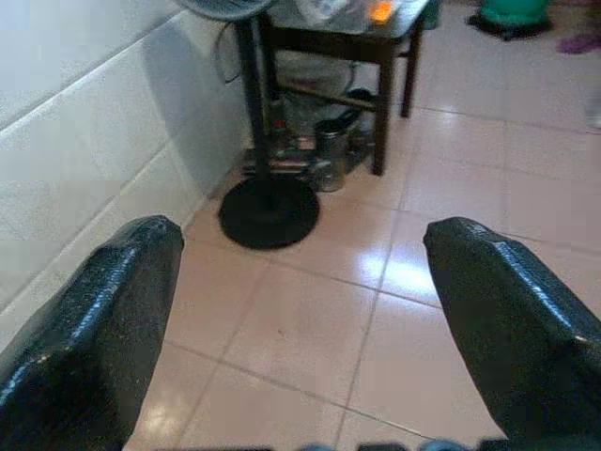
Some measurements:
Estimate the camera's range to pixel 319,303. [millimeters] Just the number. 910
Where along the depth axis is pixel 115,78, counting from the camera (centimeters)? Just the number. 73.4
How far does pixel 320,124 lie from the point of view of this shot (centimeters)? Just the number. 104.8
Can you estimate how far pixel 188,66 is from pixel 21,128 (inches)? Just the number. 16.7
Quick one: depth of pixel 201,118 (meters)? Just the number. 1.011
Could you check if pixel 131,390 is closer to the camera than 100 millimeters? Yes
